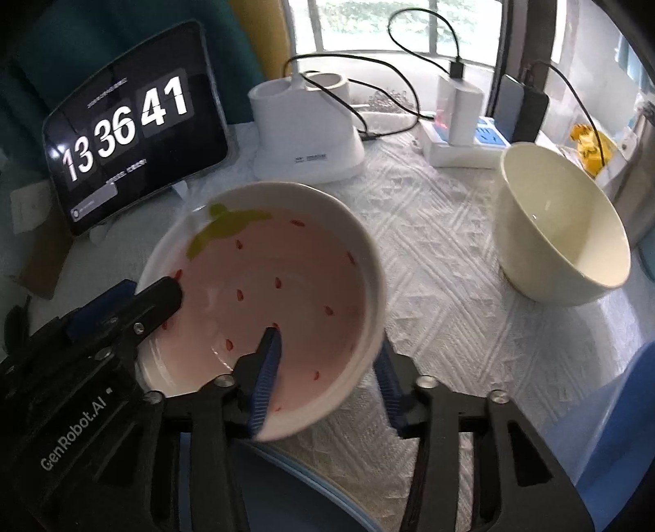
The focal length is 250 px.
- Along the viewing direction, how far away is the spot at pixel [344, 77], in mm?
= 180
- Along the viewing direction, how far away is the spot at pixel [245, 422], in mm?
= 62
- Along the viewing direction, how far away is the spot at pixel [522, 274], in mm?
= 115
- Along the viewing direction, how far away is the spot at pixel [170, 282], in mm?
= 112
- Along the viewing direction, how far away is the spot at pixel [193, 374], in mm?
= 104
